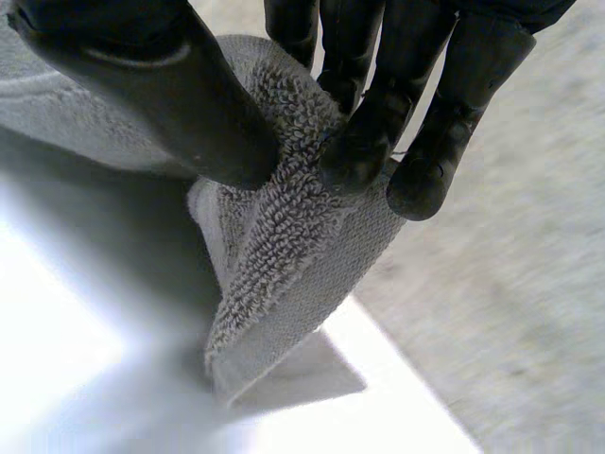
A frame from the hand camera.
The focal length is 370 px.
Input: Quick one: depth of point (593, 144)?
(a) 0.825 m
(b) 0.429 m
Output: (b) 0.429 m
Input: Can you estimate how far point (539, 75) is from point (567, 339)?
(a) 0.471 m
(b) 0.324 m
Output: (b) 0.324 m
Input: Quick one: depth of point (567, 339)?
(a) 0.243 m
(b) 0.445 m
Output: (b) 0.445 m
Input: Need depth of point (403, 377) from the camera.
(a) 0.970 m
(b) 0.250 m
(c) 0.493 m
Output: (c) 0.493 m
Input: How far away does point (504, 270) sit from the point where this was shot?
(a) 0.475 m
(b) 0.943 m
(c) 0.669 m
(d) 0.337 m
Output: (a) 0.475 m
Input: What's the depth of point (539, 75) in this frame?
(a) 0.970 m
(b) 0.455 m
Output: (b) 0.455 m
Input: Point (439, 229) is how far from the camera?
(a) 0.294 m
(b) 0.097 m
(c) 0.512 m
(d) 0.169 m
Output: (c) 0.512 m
